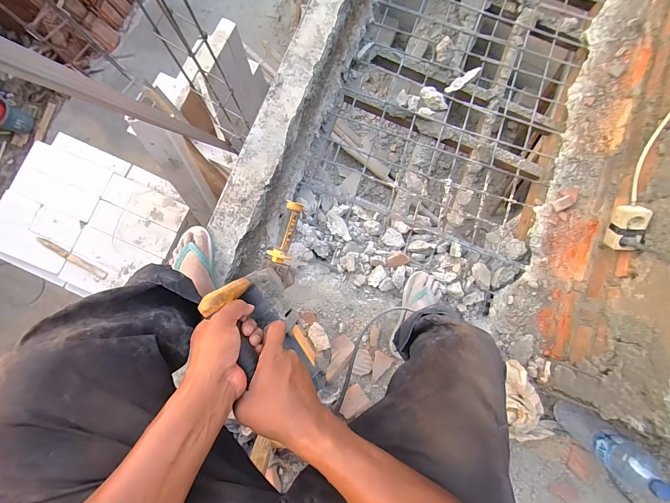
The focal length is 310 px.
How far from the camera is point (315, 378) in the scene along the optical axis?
0.507 m

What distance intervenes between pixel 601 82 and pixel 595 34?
0.212m

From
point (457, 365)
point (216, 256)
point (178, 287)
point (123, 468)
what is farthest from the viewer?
point (216, 256)

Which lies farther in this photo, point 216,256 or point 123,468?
point 216,256

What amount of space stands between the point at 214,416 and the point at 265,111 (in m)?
0.825

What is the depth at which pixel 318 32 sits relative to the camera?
3.053 feet

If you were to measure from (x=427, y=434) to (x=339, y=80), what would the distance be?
1.073 meters

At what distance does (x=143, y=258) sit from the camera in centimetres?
208.9

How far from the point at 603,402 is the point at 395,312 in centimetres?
51.8

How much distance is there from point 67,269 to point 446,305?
7.925 ft

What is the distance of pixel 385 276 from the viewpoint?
0.960m

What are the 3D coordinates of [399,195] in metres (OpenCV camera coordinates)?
(0.240, -0.209, 1.146)

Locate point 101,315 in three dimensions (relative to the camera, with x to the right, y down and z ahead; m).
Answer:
(-0.358, 0.097, 0.468)

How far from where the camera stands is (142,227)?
2054 millimetres

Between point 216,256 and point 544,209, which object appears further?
point 544,209

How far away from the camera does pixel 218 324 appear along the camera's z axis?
1.206ft

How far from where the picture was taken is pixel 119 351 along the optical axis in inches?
15.15

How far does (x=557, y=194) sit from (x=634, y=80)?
430 mm

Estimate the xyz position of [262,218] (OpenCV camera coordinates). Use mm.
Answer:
(-215, -97, 906)

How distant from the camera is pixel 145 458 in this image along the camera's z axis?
0.966 feet

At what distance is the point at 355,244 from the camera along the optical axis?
3.308 feet

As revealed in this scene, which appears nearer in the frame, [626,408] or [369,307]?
[626,408]

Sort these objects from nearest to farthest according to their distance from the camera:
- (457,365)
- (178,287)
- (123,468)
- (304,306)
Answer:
(123,468), (457,365), (178,287), (304,306)
